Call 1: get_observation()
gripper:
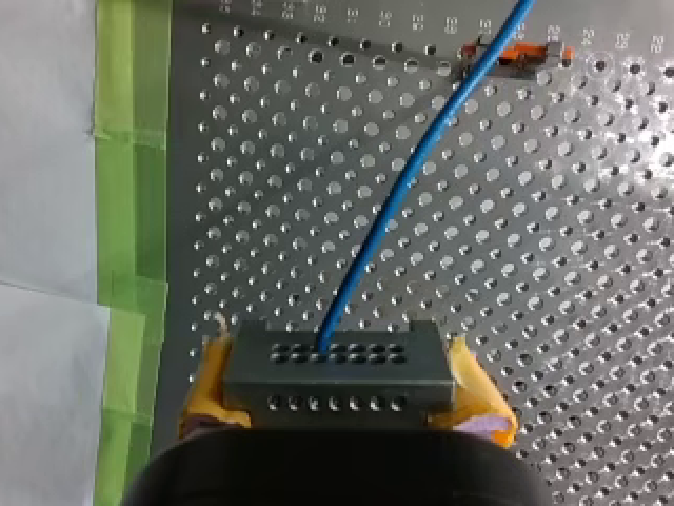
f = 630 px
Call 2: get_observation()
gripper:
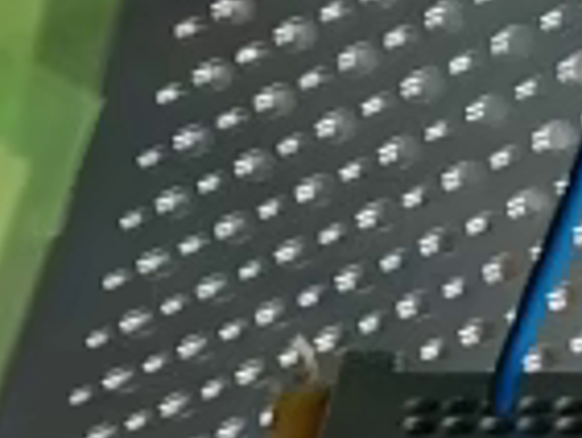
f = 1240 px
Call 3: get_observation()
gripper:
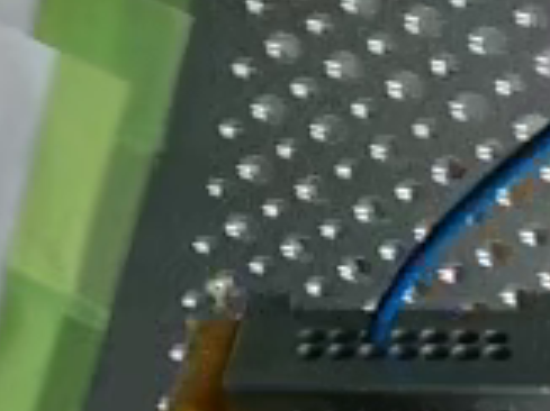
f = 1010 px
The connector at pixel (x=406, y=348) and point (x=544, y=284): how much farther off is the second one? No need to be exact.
approx. 17cm

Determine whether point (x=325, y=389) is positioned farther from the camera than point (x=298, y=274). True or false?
false

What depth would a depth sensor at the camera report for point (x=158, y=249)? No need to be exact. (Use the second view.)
approx. 39cm

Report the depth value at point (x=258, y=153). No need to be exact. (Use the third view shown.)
approx. 32cm

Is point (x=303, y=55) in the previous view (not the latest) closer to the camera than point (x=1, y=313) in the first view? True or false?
true

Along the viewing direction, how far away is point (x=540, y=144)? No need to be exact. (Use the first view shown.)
approx. 40cm

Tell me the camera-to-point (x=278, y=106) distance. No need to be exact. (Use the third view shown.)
approx. 32cm

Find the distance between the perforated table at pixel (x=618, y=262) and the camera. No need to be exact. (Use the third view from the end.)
approx. 41cm

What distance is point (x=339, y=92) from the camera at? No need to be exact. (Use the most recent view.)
approx. 31cm

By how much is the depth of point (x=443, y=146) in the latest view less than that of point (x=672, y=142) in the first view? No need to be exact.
9cm

